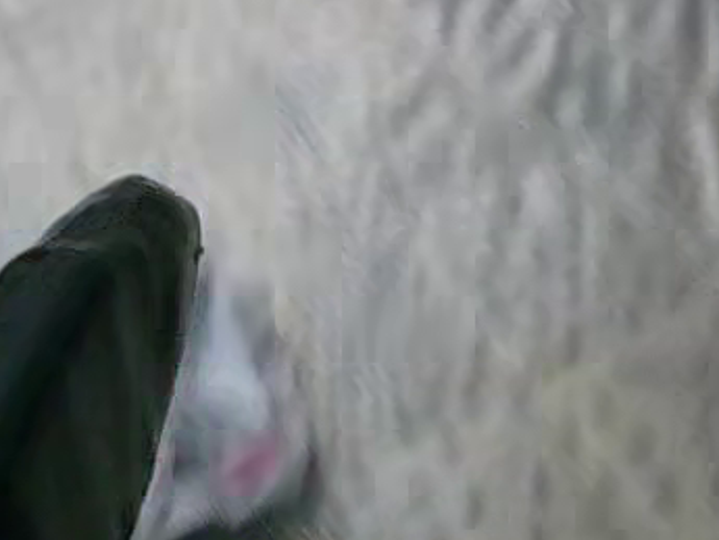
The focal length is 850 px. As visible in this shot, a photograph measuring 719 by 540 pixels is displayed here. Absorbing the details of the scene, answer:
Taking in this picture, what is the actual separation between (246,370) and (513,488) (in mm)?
94

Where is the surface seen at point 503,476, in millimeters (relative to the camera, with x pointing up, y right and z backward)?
(-67, 47, -280)

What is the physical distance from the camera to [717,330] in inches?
12.63

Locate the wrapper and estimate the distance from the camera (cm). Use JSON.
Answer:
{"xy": [224, 432], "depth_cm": 25.6}

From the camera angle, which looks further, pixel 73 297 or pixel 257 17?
pixel 257 17

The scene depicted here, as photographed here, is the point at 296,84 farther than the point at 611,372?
Yes

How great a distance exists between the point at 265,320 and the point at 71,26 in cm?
26.1

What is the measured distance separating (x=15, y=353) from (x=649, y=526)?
244 millimetres

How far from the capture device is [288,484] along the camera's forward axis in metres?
0.26

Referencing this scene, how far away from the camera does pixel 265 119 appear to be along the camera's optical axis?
1.384 ft

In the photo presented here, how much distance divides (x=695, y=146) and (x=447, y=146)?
12.3 cm

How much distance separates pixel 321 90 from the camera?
44.0 cm

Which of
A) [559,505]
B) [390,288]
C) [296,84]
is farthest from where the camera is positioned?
[296,84]

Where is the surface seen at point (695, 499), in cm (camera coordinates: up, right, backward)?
(-7.3, 10.7, -27.3)

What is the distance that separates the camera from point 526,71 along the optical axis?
17.83 inches

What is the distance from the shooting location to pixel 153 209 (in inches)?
3.63

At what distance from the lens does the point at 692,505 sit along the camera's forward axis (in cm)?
27.2

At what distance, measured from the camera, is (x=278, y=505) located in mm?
264
